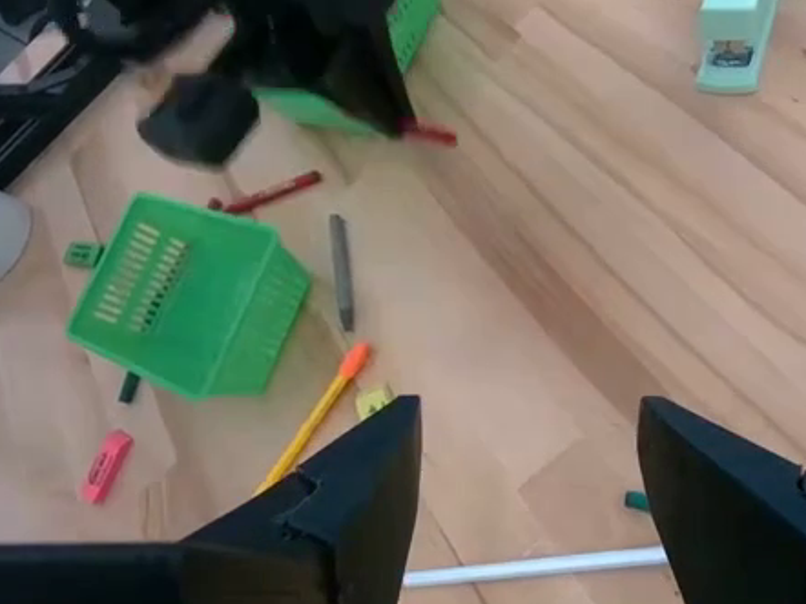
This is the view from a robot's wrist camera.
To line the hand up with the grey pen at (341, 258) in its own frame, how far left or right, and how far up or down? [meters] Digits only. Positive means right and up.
[-0.104, -0.047]
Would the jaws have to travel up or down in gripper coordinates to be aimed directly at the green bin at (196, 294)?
down
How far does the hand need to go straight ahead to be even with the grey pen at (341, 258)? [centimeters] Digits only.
29.4
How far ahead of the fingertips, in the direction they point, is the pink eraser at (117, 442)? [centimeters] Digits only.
27.2
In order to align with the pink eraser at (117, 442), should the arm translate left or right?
left
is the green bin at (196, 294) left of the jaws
Yes.
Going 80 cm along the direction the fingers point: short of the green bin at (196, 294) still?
No.
